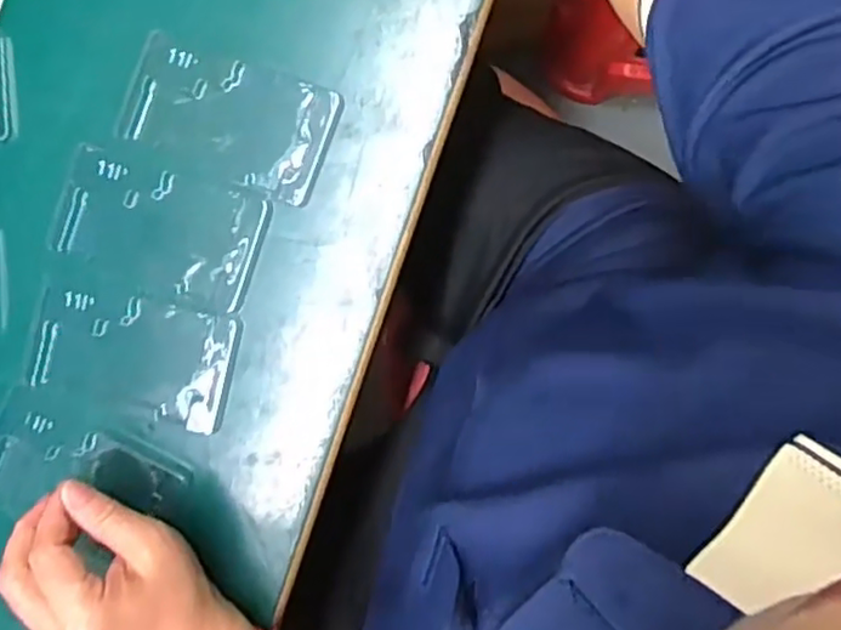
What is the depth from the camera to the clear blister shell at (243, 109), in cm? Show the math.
Edge pixels: (131, 88), (325, 154)
Real size parallel to the image plane ≈ 12.7 cm
Apparent size = sqrt((325 - 131)^2 + (154 - 88)^2) = 205 px
Focal length ≈ 740 px
Depth = focal length * real size / apparent size = 740 * 12.7 / 205 = 45.8 cm
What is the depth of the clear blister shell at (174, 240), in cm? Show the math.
Edge pixels: (61, 201), (256, 264)
Real size parallel to the image plane ≈ 12.7 cm
Apparent size = sqrt((256 - 61)^2 + (264 - 201)^2) = 205 px
Depth = focal length * real size / apparent size = 740 * 12.7 / 205 = 45.8 cm
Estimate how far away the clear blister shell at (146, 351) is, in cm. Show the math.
Edge pixels: (34, 336), (230, 379)
Real size parallel to the image plane ≈ 12.5 cm
Apparent size = sqrt((230 - 34)^2 + (379 - 336)^2) = 201 px
Depth = focal length * real size / apparent size = 740 * 12.5 / 201 = 46.0 cm
